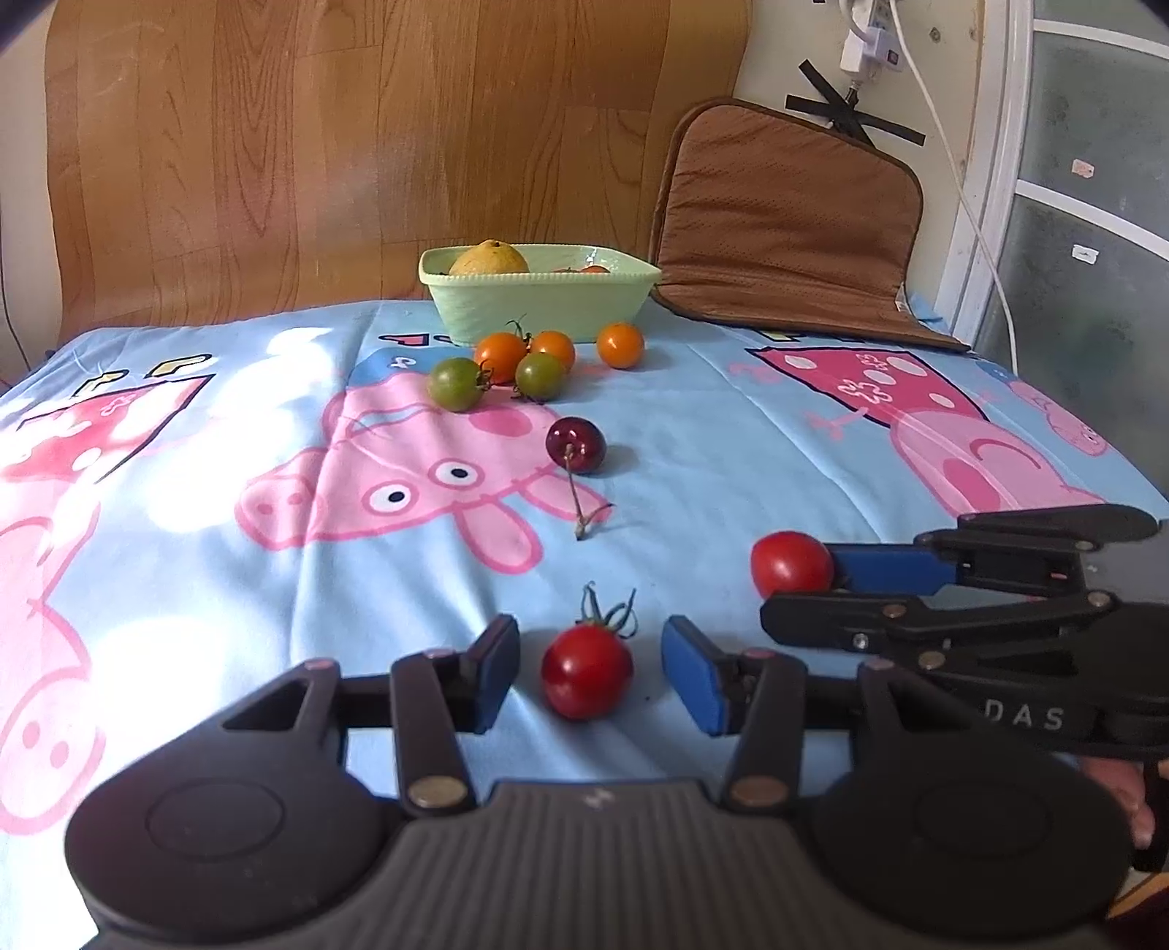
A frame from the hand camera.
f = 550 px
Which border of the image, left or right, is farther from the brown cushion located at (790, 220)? Left.
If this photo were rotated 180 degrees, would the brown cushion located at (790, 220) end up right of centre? No.
